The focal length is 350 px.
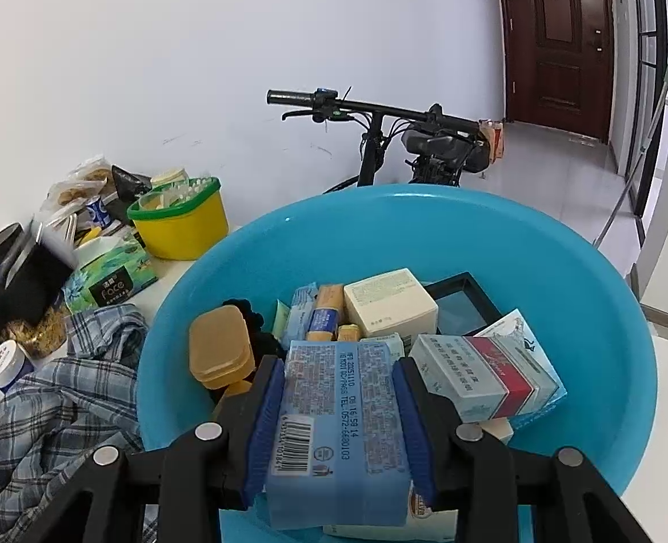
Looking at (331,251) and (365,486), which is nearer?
(365,486)

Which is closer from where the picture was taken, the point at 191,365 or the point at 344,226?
the point at 191,365

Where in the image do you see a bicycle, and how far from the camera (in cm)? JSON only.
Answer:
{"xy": [392, 134], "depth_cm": 73.5}

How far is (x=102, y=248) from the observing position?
16.22 inches

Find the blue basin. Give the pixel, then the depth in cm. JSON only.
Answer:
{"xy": [592, 287], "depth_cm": 21.1}

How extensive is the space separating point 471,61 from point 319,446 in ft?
9.249

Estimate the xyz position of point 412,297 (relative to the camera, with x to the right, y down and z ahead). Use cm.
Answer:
(6.1, 2.0, 27.0)

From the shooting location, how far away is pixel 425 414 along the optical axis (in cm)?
8.5

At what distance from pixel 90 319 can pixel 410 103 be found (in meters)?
1.680

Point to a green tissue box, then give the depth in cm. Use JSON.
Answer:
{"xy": [112, 276], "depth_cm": 39.8}

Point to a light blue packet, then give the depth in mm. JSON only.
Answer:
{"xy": [338, 424], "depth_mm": 95}

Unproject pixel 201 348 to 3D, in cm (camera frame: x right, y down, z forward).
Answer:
(-8.8, 5.1, 21.9)

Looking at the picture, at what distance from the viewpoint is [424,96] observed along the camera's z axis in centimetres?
169.9

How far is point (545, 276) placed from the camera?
26.0 cm

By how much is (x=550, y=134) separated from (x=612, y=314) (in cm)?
387.6

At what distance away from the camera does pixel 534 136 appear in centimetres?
300.5

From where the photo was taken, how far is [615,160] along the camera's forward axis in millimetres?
2306

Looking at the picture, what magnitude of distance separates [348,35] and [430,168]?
596mm

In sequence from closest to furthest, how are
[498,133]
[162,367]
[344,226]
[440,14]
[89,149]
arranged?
[162,367] < [344,226] < [89,149] < [440,14] < [498,133]

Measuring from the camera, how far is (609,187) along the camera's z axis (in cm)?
203.8

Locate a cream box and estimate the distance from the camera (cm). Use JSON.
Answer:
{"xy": [389, 302], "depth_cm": 26.9}

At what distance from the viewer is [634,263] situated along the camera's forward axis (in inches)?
49.67

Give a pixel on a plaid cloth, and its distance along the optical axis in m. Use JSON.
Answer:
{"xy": [49, 407], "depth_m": 0.250}
